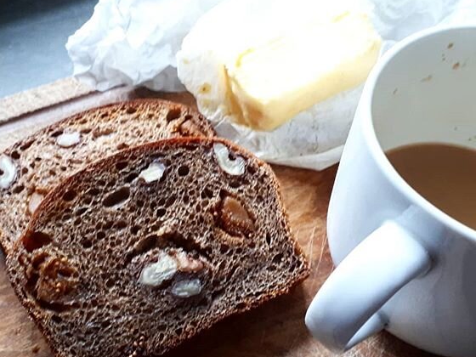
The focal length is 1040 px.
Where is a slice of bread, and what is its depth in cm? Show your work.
Position in the image: (152, 252)
Endpoints: (27, 308), (277, 194)
Span in the image = √((277 - 27)² + (308 - 194)²) = 275 px
True span ≈ 11.2 cm
Distance = focal length × true span / span in the image = 1040 × 11.2 / 275 = 42.4 cm
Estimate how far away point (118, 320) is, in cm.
40.8
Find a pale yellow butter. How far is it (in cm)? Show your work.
Position in the image: (300, 69)
Endpoints: (225, 104), (375, 31)
Span in the image = √((375 - 225)² + (104 - 31)²) = 167 px
True span ≈ 7.7 cm
Distance = focal length × true span / span in the image = 1040 × 7.7 / 167 = 48.0 cm
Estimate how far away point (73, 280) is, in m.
0.41
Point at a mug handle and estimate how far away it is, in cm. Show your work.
Position in the image: (365, 286)
Endpoints: (319, 339), (410, 234)
Span in the image = √((410 - 319)² + (339 - 234)²) = 139 px
True span ≈ 4.5 cm
Distance = focal length × true span / span in the image = 1040 × 4.5 / 139 = 33.7 cm
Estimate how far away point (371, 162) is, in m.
0.35
